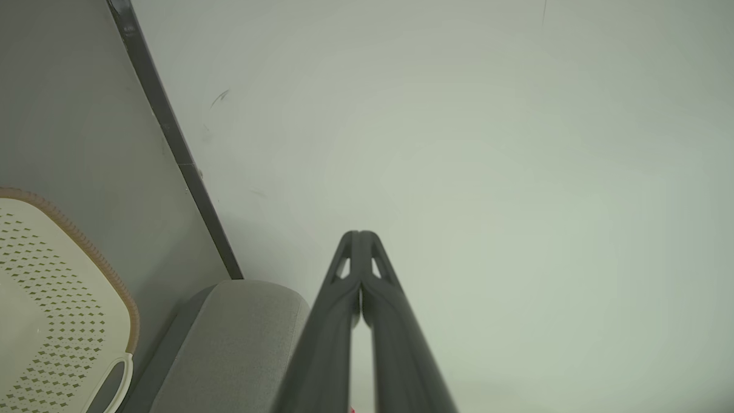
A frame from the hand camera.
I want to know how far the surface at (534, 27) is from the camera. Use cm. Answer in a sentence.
The estimated depth of the surface at (534, 27) from the camera is 64.8cm.
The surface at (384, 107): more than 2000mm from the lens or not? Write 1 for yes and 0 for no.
0
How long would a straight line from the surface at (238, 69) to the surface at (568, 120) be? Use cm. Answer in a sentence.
The surface at (238, 69) and the surface at (568, 120) are 80.8cm apart.
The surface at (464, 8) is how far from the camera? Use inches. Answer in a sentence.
The depth of the surface at (464, 8) is 24.9in.
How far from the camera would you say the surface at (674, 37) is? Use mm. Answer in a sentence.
From where the picture was taken, the surface at (674, 37) is about 626mm away.
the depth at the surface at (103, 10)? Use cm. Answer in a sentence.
From where the picture was taken, the surface at (103, 10) is about 60.9cm away.
